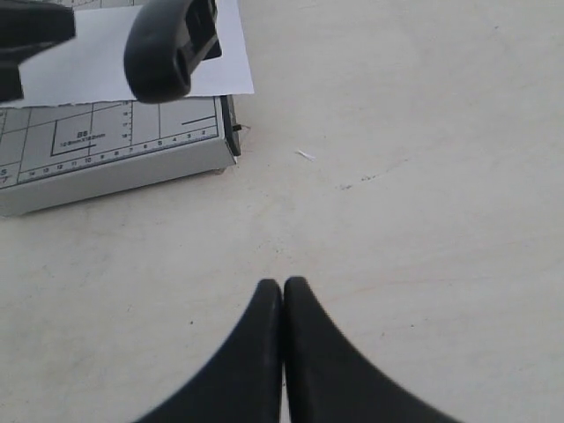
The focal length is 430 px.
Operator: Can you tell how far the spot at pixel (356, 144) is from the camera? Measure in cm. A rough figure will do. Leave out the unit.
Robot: 31
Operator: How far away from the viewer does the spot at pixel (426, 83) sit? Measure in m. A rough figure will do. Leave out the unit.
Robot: 0.33
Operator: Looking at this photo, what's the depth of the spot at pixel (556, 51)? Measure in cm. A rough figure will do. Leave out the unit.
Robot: 32
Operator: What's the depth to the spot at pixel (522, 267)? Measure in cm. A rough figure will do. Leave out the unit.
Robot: 25
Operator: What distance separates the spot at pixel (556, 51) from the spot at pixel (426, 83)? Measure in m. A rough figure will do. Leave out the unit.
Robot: 0.10
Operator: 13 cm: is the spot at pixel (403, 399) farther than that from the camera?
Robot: No.
